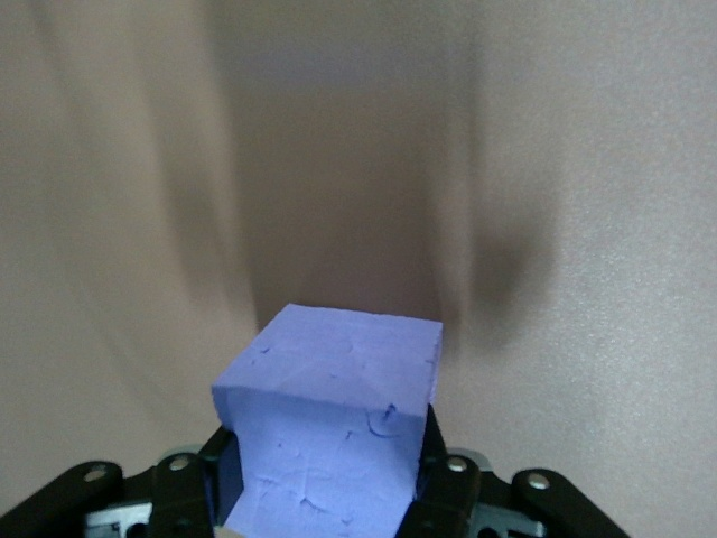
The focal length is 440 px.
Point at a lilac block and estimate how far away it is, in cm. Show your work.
Position in the image: (325, 398)
Endpoints: (219, 415), (421, 437)
Size in the image = √((421 - 219)² + (437 - 415)²) = 203 px
True size ≈ 5.9 cm
Distance = focal length · true size / size in the image = 440 · 5.9 / 203 = 12.8 cm
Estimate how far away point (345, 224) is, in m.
0.158
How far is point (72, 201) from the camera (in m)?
0.196
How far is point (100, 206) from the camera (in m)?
0.192
